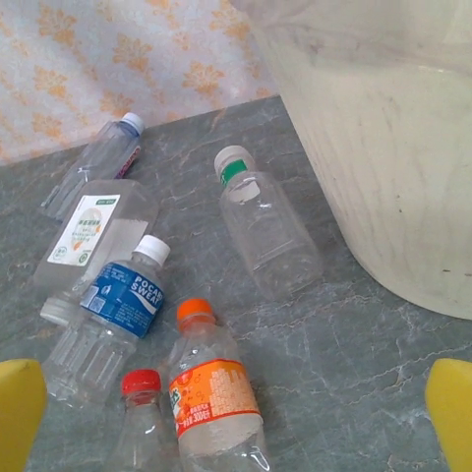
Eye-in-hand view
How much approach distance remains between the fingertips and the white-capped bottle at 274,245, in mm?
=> 206 mm.
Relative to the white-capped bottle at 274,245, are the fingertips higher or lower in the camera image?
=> Lower.
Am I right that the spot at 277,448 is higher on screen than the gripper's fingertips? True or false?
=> False.
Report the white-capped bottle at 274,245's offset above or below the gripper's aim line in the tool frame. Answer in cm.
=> Down 7.2 cm.
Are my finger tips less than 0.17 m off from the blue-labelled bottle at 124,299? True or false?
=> False.
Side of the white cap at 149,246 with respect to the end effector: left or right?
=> Left.
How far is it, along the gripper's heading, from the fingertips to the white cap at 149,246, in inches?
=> 10.0 in.
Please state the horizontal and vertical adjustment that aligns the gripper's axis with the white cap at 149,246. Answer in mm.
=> Left 80 mm, down 99 mm.
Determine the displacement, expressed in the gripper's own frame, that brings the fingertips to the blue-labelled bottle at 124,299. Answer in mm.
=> Left 94 mm, down 122 mm, forward 201 mm.
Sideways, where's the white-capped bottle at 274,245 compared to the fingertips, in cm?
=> Right 3.2 cm.
